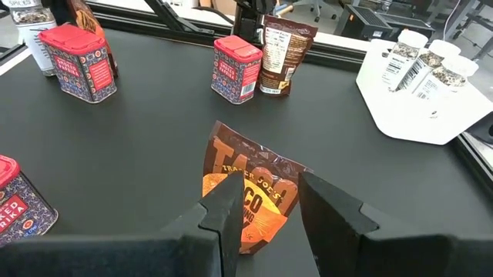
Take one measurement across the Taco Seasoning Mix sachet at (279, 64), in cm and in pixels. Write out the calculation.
Real size ≈ 11.8 cm
Endpoints: (272, 95), (291, 21)
Apparent size = √((291 − 272)² + (95 − 21)²) = 76 px
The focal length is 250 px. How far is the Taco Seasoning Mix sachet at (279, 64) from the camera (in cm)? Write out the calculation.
Depth = focal length × real size ÷ apparent size = 250 × 11.8 ÷ 76 = 38.8 cm
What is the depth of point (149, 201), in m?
0.260
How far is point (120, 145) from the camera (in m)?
0.304
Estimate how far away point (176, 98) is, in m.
0.384
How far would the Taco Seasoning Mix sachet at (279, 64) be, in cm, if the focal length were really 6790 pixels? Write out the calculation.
Depth = focal length × real size ÷ apparent size = 6790 × 11.8 ÷ 76 = 1054.2 cm
